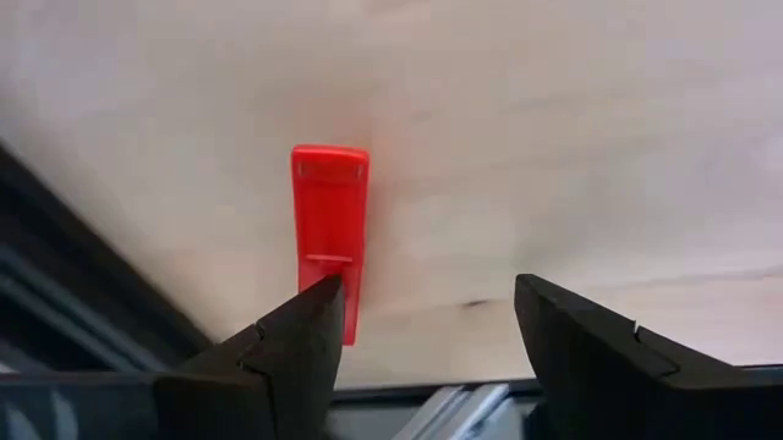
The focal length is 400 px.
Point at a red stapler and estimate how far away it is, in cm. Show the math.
Position in the image: (327, 238)
Edges: (297, 245), (365, 245)
Apparent size = 365 - 297 = 68 px
Physical size: about 1.8 cm
Depth = focal length * physical size / apparent size = 400 * 1.8 / 68 = 10.6 cm
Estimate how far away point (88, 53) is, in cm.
9.4
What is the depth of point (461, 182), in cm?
11.4
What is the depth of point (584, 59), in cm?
8.7
